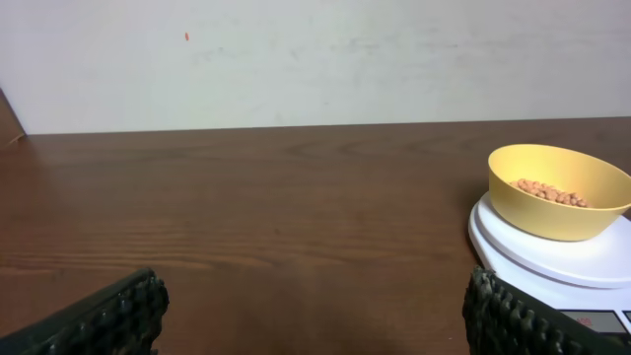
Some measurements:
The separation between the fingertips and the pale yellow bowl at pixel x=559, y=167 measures 354mm.
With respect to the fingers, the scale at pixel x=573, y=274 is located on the right.
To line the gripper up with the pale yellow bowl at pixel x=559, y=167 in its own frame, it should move 256mm right and 65mm down.
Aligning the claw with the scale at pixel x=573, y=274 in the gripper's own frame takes 209mm right and 112mm down.
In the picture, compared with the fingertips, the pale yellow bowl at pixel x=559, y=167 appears higher.
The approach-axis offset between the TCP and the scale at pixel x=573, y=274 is 128mm.
